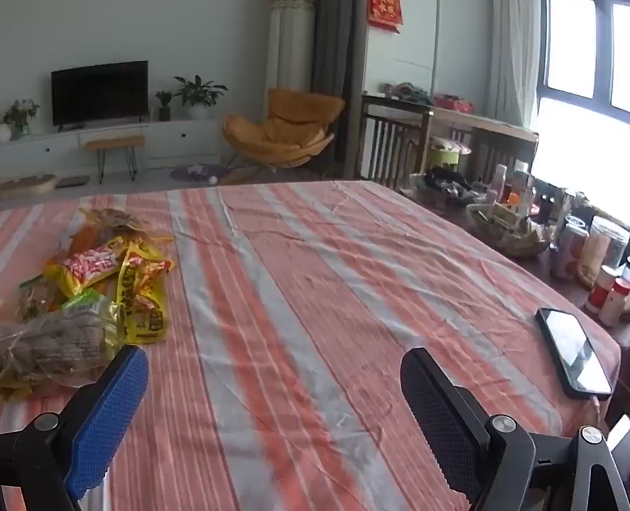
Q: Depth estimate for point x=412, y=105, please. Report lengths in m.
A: 1.99 m
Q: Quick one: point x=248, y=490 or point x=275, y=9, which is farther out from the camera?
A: Point x=275, y=9
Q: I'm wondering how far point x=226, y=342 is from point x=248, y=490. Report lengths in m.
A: 0.15 m
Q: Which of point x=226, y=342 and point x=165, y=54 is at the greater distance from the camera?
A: Point x=165, y=54
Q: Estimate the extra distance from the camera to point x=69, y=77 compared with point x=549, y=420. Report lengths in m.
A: 1.82 m
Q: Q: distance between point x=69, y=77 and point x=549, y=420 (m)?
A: 3.30 m
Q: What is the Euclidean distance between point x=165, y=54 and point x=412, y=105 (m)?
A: 2.04 m
